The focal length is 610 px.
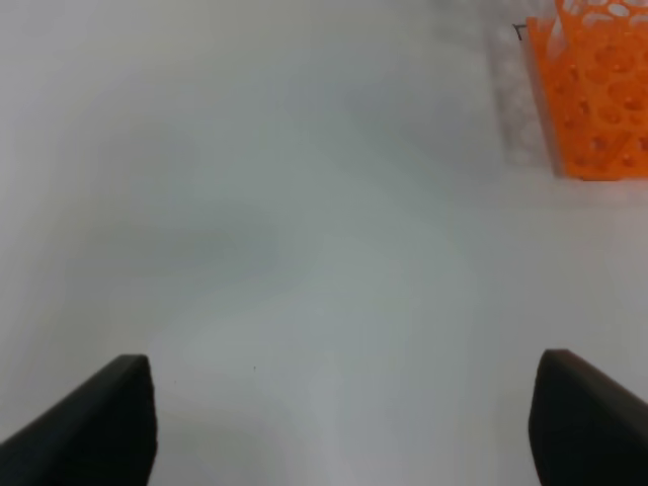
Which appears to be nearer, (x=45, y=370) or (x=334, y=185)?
(x=45, y=370)

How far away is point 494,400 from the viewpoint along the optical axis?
0.36 metres

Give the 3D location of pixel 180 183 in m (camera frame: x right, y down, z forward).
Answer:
(-0.102, -0.043, 0.423)

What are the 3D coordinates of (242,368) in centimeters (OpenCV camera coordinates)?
(-5.1, 7.0, 35.7)

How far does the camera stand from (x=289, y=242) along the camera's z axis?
0.40m

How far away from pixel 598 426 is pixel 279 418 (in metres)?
0.26

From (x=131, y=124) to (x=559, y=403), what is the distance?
0.40 m

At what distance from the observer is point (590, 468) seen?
3.99 inches

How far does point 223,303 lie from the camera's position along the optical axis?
378mm

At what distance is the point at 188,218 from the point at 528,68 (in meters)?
0.30

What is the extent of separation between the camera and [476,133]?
462 millimetres

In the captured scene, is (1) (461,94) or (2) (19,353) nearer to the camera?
(2) (19,353)

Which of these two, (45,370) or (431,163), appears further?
(431,163)

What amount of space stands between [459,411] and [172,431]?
160mm

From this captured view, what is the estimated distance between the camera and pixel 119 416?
0.341ft

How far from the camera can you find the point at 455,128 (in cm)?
46.3

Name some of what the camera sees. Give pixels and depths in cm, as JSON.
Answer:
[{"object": "rack", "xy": [597, 96], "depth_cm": 42.3}]

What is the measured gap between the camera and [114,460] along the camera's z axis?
10.3cm
